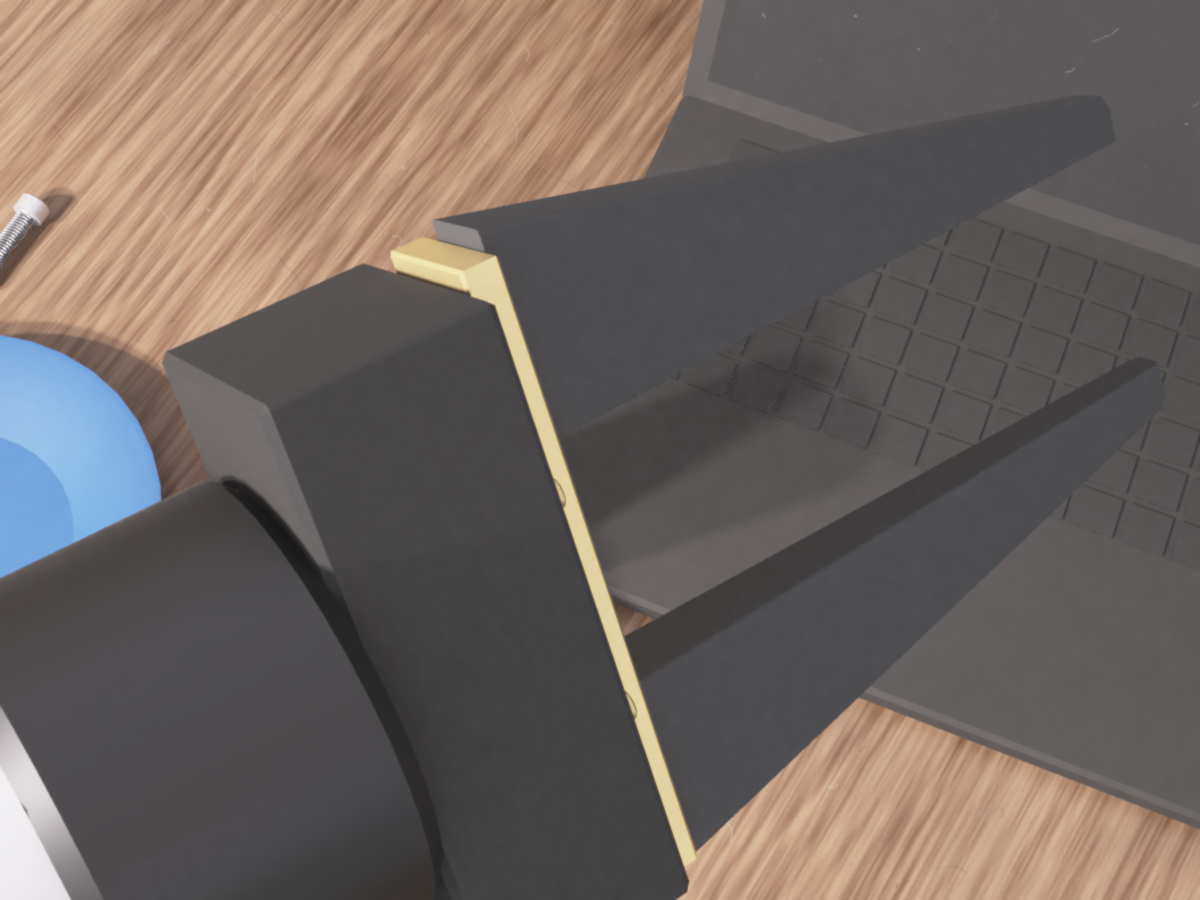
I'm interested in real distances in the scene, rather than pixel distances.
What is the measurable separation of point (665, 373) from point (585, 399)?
0.013 m

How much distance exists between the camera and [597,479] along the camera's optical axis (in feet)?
2.280

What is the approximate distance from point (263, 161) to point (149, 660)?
572mm

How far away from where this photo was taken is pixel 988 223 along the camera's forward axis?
0.742 m

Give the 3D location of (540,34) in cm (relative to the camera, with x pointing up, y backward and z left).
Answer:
(17.6, -79.5, 2.5)

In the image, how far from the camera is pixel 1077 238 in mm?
739

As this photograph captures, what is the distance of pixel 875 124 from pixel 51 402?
338 mm

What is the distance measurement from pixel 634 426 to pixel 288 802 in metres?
0.489

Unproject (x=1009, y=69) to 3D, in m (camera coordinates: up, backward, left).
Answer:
(0.145, -0.712, -0.156)

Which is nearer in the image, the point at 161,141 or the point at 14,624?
the point at 14,624

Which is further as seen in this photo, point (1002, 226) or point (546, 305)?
point (1002, 226)

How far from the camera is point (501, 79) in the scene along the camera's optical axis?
30.90 inches

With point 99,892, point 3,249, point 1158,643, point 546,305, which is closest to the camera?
point 99,892

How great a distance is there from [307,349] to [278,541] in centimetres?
2.5

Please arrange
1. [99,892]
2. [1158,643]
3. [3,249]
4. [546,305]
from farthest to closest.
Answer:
[3,249]
[1158,643]
[546,305]
[99,892]

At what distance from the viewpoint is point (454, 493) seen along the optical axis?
9.30 inches

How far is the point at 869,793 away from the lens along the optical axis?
65.8 cm

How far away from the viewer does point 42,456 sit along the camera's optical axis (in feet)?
2.314

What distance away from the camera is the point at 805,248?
0.899 feet

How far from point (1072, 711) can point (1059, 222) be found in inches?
7.92

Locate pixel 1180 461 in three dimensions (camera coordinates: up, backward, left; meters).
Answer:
(-0.004, -0.697, -0.216)

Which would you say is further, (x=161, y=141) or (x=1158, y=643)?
(x=161, y=141)

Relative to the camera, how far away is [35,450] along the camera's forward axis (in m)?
0.706
